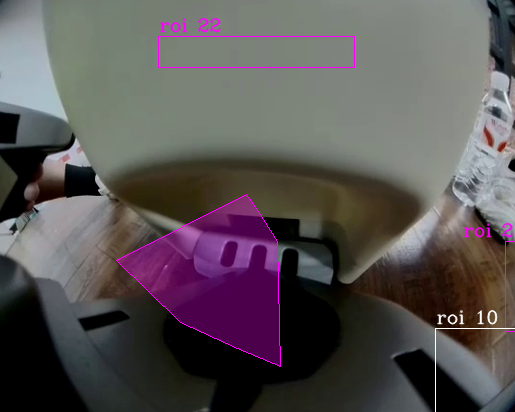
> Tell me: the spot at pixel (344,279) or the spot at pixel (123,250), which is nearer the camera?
spot at pixel (344,279)
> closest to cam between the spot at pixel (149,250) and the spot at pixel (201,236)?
spot at pixel (201,236)
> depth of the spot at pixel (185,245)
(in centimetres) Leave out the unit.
13
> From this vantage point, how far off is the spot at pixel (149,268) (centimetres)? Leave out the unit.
13
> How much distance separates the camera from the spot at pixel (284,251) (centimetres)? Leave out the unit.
11
